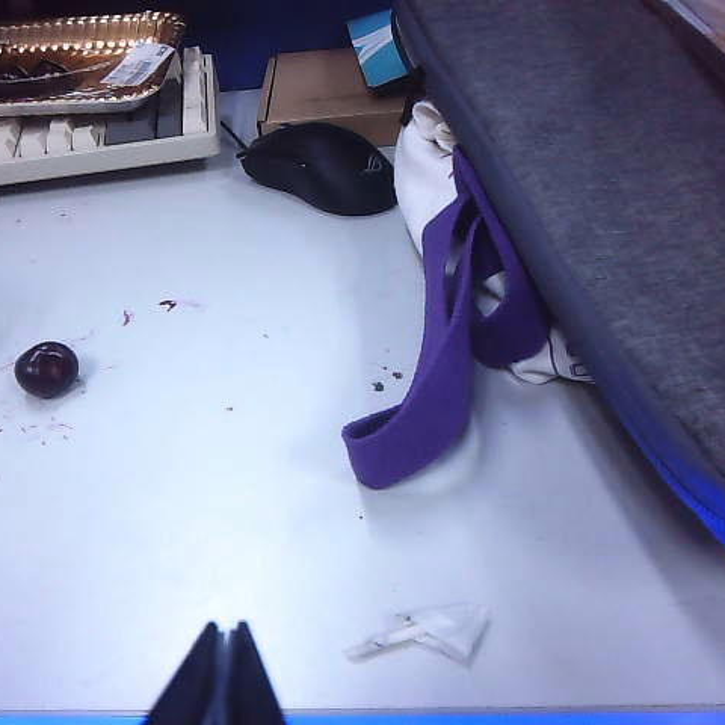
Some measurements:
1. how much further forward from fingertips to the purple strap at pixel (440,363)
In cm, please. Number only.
16.1
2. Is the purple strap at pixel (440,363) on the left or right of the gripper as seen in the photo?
right
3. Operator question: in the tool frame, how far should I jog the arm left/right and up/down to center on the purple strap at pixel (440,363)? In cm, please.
6.3 right, then 5.6 down
